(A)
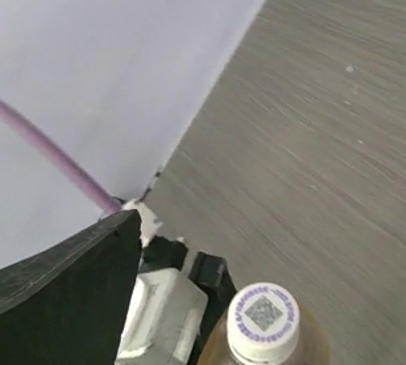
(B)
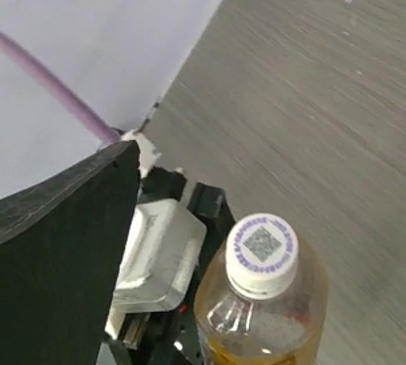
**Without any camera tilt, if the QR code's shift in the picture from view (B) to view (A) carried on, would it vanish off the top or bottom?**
Bottom

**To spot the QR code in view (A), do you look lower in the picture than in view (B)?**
Yes

